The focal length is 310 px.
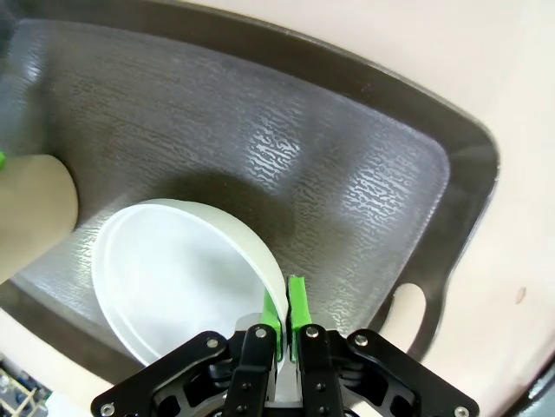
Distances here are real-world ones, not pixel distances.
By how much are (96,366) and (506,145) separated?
1.184 feet

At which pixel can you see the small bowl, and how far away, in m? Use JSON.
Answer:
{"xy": [173, 278], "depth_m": 0.171}

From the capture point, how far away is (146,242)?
0.527 ft

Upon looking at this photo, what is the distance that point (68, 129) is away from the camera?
0.592ft

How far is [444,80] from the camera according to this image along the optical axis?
156 mm

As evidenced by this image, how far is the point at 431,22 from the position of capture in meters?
0.145

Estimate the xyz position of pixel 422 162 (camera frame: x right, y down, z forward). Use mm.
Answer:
(83, -31, 170)

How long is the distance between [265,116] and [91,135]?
11.9cm

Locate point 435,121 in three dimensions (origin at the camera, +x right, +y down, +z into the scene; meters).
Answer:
(0.083, -0.051, 0.151)

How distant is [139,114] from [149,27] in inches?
2.16

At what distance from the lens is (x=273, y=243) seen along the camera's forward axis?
19.3cm

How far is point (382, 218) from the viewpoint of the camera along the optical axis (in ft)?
0.596

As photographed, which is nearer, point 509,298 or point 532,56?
point 532,56

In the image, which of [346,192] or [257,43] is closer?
[257,43]

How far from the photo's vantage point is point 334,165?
0.575 feet

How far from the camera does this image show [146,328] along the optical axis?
17.2 centimetres

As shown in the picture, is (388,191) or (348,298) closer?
(388,191)

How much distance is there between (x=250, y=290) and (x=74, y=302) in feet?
0.597
